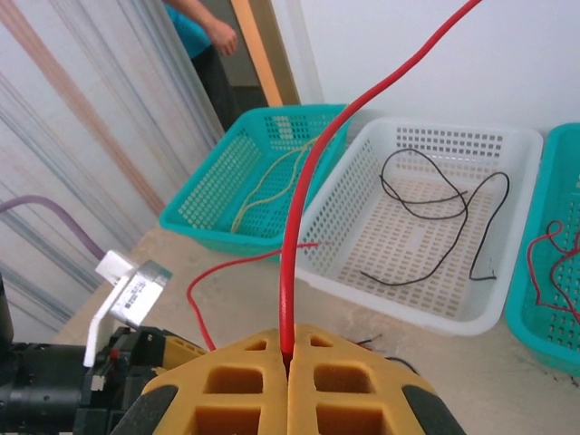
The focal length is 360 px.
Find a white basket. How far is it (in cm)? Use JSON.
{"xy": [377, 239], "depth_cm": 57.5}
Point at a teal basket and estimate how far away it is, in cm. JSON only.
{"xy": [548, 331], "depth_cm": 41.6}
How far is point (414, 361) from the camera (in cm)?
44.2
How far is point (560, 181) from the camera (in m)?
0.517
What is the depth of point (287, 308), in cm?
8.5
